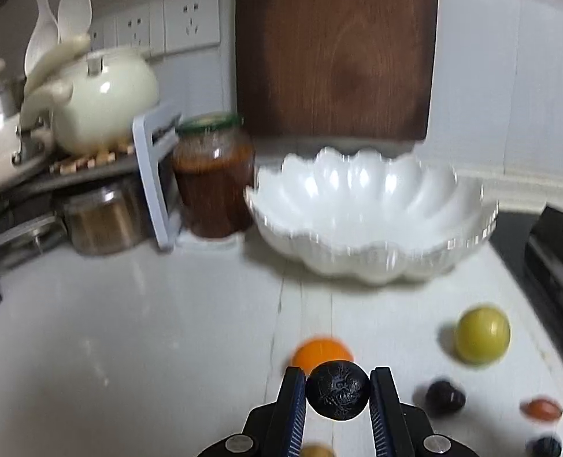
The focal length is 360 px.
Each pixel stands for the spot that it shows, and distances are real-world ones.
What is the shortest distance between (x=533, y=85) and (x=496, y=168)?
0.159 meters

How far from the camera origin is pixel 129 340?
300 mm

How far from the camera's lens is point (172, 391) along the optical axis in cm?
24.6

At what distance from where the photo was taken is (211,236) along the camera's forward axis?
43.8cm

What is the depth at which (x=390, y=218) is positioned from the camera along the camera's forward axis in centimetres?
44.9

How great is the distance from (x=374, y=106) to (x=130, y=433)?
1.521 ft

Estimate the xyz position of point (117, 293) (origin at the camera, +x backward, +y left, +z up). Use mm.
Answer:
(-365, 186, -65)

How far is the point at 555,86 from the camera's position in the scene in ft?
1.366

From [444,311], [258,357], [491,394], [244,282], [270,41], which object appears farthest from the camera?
[270,41]

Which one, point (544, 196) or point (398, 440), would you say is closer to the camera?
point (398, 440)

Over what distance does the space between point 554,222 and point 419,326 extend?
9.51 inches

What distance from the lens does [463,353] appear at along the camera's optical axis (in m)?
0.234

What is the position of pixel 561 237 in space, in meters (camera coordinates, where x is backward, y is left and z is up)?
(-0.312, -0.313, 0.003)

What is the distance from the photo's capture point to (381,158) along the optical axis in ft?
1.653

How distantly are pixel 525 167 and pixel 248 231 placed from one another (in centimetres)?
46.3

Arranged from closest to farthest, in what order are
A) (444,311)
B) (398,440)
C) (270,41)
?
1. (398,440)
2. (444,311)
3. (270,41)

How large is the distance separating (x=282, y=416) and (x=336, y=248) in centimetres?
21.4

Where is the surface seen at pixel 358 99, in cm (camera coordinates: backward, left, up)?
(-45.8, -9.8, 17.9)

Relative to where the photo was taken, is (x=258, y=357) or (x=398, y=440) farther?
(x=258, y=357)

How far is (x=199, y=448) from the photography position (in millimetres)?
202

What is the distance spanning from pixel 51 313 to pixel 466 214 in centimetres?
51.1

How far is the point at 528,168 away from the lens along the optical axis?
1.619 feet

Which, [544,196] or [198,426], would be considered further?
[544,196]
